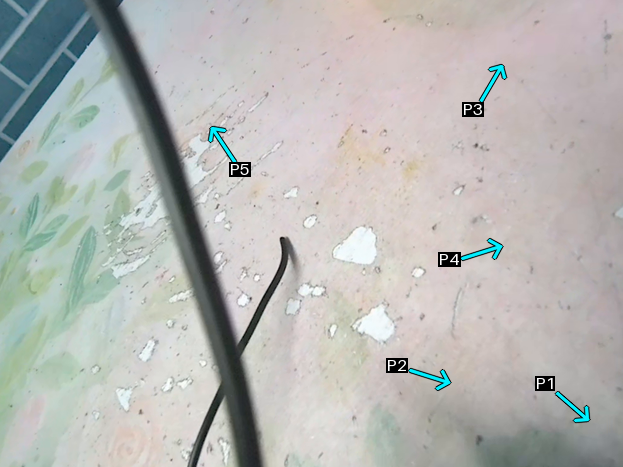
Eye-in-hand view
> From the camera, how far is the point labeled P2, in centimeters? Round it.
14
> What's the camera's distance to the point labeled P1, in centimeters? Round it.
11
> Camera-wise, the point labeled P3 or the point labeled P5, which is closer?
point labeled P3
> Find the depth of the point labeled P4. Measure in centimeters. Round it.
15
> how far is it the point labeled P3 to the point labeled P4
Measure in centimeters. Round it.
8
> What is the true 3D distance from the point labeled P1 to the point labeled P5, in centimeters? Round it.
25
